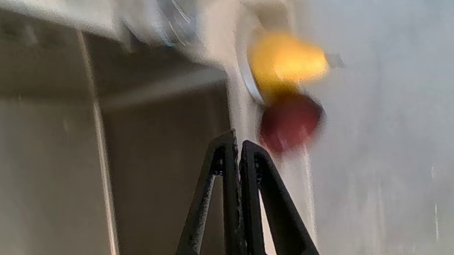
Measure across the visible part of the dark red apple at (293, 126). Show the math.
True size ≈ 6.7 cm
Edge pixels: (271, 104), (308, 141)
Size in pixels = sqrt((308 - 271)^2 + (141 - 104)^2) = 52 px
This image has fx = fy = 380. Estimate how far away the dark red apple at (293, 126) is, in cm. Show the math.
Depth = focal length * true size / size in pixels = 380 * 6.7 / 52 = 49.0 cm
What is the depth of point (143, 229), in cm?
55.7
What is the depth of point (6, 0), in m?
0.222
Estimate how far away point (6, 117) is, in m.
0.438
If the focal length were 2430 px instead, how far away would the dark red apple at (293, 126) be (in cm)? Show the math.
Depth = focal length * true size / size in pixels = 2430 * 6.7 / 52 = 313.1 cm
